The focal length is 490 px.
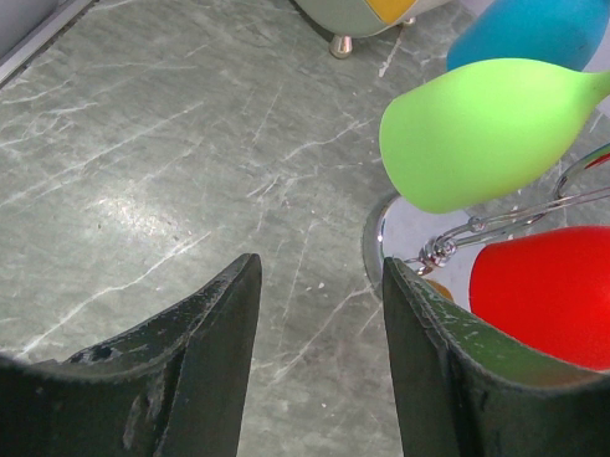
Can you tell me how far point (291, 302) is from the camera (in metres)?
0.429

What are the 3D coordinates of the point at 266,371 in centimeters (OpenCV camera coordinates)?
(-3.1, 11.6, 40.0)

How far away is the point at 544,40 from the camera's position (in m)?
0.286

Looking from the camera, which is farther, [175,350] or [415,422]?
[415,422]

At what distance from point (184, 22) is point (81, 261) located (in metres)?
0.260

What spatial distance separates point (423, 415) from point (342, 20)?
0.471 metres

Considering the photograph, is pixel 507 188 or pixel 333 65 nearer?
pixel 507 188

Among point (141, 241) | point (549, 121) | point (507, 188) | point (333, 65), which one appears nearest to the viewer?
point (549, 121)

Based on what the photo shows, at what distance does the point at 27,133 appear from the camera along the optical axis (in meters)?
0.390

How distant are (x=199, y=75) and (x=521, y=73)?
0.325 meters

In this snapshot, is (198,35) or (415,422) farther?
(198,35)

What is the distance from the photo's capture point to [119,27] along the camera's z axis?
0.453 metres

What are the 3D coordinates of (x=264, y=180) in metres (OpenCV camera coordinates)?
(-0.038, -0.045, 0.459)

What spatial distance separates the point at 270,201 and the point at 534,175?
0.254 meters

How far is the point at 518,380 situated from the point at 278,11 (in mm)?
544

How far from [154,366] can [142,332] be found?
0.056ft

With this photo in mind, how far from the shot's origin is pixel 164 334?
3.33 inches

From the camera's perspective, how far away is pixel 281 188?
18.24 inches

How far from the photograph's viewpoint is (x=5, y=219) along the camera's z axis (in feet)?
1.197

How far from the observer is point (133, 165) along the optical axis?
415 mm

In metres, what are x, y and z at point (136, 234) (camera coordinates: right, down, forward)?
(-0.136, 0.004, 0.397)

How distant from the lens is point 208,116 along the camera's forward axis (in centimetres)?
45.8

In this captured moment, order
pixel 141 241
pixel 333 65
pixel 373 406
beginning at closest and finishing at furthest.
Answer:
1. pixel 141 241
2. pixel 373 406
3. pixel 333 65
